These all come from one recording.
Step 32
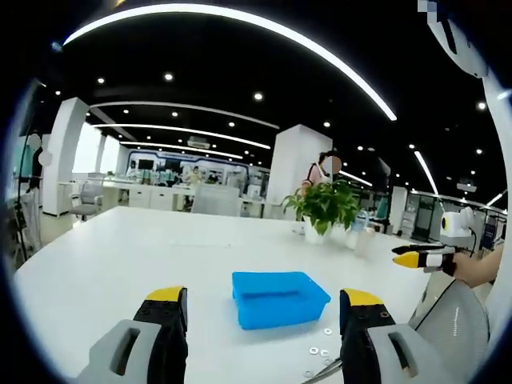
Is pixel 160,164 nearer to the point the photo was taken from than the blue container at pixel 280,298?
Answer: No
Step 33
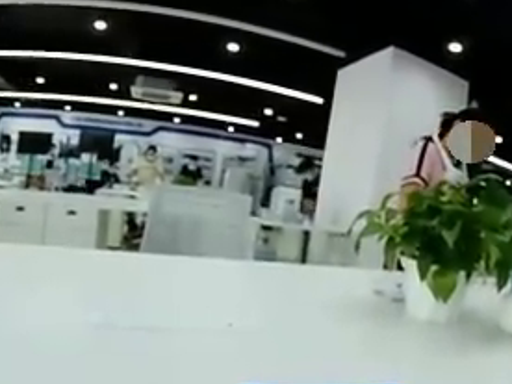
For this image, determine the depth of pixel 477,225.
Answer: 66.7 cm
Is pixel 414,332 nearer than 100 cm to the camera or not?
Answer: Yes
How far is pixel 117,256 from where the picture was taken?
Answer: 101.4 cm
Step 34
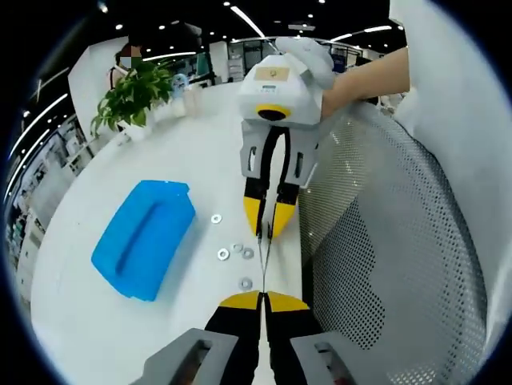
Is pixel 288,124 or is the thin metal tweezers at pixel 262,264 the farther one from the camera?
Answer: The thin metal tweezers at pixel 262,264
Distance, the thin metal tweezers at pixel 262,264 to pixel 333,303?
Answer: 10.0 cm
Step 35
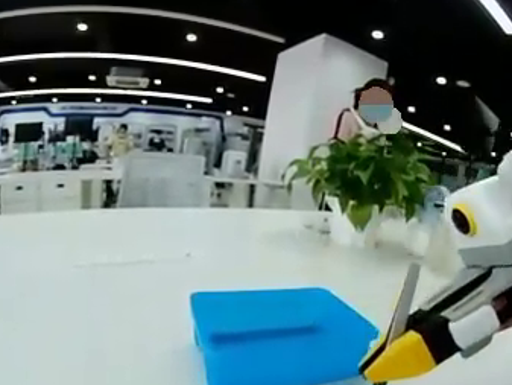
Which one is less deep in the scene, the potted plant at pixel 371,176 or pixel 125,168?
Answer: The potted plant at pixel 371,176
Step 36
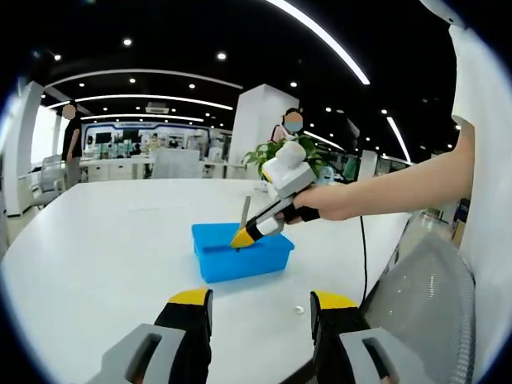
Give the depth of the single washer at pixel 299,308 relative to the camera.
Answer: 21.0 cm
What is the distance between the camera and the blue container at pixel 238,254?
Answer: 25.0 cm
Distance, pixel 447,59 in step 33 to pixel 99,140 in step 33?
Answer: 430.5 cm
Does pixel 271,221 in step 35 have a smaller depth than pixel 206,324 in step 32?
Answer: No
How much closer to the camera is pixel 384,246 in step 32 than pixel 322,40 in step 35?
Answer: 210.6 cm
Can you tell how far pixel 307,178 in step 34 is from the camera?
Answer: 17.2 cm
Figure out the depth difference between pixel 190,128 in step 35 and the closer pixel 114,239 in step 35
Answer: 421.3 cm
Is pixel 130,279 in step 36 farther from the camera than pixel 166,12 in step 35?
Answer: No
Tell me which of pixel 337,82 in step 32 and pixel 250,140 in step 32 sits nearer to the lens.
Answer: Pixel 337,82 in step 32
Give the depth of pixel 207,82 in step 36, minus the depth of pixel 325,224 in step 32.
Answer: 248.8 cm
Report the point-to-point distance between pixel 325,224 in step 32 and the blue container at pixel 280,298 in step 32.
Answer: 50.6 cm
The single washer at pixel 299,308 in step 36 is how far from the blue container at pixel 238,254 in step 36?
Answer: 12.6 cm
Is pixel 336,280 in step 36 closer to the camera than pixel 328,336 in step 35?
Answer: Yes
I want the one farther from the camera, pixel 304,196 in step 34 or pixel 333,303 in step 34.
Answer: Pixel 304,196 in step 34
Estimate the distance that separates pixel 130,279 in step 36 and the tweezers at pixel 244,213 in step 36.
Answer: 23.4 cm
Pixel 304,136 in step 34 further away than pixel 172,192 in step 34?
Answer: No
